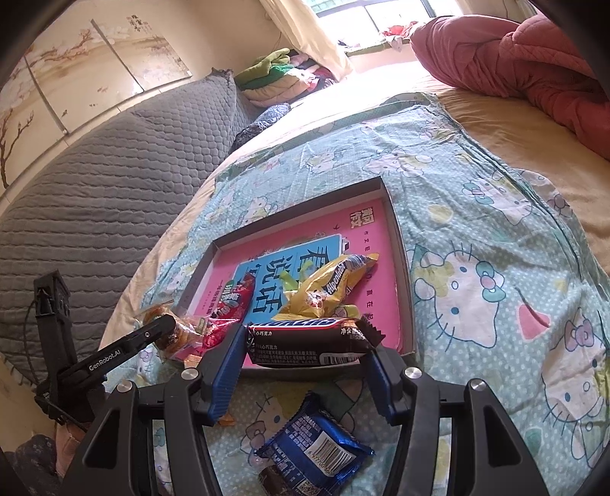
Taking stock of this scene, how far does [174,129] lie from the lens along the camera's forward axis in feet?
2.861

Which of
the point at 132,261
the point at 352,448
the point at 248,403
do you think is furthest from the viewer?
the point at 132,261

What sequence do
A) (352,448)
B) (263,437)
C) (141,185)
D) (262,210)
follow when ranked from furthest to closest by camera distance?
(141,185) > (262,210) > (263,437) > (352,448)

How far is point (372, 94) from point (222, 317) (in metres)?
0.896

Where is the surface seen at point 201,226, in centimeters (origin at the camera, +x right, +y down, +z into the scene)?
(-26.3, -10.7, 56.6)

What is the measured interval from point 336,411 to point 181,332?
177mm

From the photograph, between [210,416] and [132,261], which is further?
[132,261]

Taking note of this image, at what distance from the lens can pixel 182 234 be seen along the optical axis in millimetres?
602

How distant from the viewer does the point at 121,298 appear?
0.543 metres

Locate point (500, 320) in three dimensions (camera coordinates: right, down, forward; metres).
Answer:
(0.150, 0.040, 0.126)

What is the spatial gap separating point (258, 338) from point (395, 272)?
14.0cm

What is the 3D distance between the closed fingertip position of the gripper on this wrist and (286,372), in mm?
59

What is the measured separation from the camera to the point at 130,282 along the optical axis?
1.884 ft

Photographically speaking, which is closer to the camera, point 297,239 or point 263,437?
point 263,437

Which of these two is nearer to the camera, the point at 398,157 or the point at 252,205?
the point at 398,157

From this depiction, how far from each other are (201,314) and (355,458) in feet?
0.917

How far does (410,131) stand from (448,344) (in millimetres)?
426

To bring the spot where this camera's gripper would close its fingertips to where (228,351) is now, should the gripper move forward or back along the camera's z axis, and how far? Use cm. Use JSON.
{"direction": "back", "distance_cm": 3.6}

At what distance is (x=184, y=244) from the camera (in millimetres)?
545

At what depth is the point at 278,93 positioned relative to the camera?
144.1cm

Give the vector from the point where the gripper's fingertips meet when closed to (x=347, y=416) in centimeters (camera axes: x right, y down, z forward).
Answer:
(3.2, 7.3, 1.6)

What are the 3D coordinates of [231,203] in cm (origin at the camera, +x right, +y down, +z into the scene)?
(-18.2, -16.5, 56.7)

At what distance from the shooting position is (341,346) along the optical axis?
0.336 ft

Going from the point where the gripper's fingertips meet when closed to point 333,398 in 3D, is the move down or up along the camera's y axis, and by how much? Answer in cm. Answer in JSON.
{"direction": "down", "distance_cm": 6.5}

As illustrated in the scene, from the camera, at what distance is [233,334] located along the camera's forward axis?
10.5cm

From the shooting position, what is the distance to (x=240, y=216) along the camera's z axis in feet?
1.567

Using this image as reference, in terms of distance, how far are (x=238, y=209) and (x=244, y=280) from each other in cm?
29.0
